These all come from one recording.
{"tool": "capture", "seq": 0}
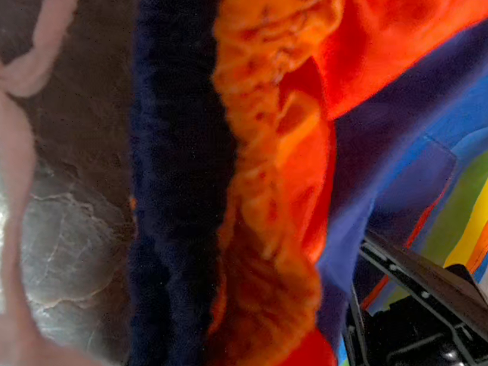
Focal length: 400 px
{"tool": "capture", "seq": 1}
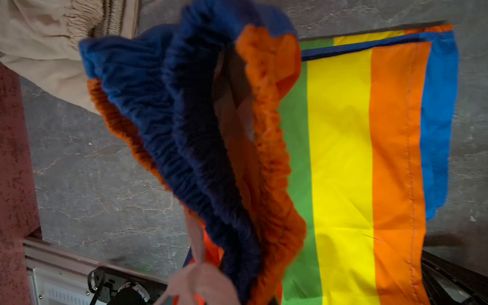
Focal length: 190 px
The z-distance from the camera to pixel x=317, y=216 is twenty-six centimetres.
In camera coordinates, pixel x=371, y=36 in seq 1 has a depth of twenty-two centimetres.
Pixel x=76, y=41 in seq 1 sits twenty-six centimetres from the camera.
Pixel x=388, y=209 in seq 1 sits twenty-three centimetres from the camera.
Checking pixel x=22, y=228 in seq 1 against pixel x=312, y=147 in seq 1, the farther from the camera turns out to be pixel x=22, y=228 in seq 1.
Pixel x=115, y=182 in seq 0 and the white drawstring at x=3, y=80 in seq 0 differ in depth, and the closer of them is the white drawstring at x=3, y=80 in seq 0.
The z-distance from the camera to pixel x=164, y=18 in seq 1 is twenty-seven centimetres.
